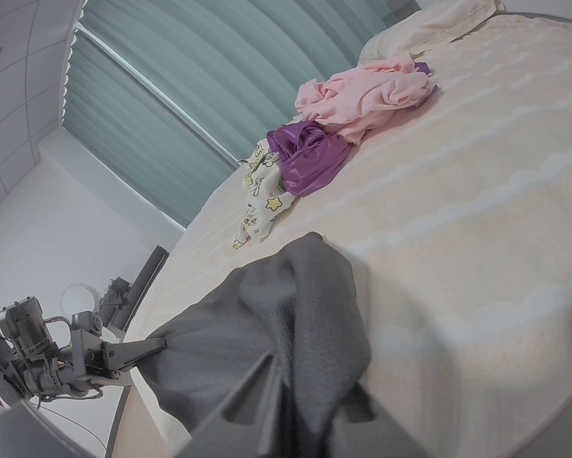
Q1. From the camera's point of view, is the point at (115, 224) or the point at (362, 115) farther away?
A1. The point at (115, 224).

Q2. Tell me which of the point at (339, 144) and the point at (194, 116) sits nearer to the lens.
A2. The point at (339, 144).

Q3. Please give distance of the point at (133, 163) from the point at (198, 270). (in millimeters) A rough figure will do.
A3. 2473 mm.

Q4. Estimate depth: the point at (133, 163). (in millimeters) A rough figure will do.
A4. 2069 mm.

Q5. Depth estimate for the point at (198, 270), please. (in millimeters) A rough figure will do.
A5. 490 mm.

Q6. distance from camera to the point at (334, 85), in millimeters? A rough figure will do.
A6. 271 mm.

Q7. Work out how far the point at (115, 224) is from the point at (339, 144). (in millimeters) A rough figure will do.
A7. 3164 mm.

